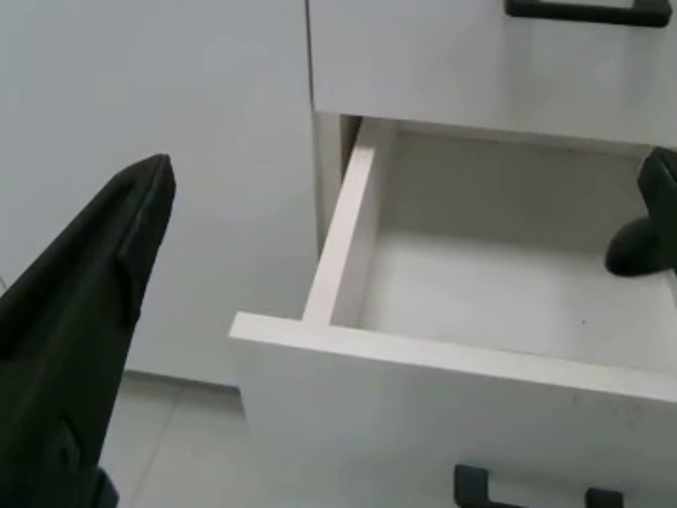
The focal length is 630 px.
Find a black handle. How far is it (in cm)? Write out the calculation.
Position in the image: (649, 12)
Opposite edges: (504, 2), (671, 13)
Size in the image = sqrt((671 - 504)**2 + (13 - 2)**2) = 167 px
Real size ~ 10.1 cm
Distance from the camera = focal length * real size / size in the image = 630 * 10.1 / 167 = 38.1 cm
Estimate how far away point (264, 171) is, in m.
0.532
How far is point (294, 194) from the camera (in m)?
0.543
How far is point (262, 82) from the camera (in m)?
0.475
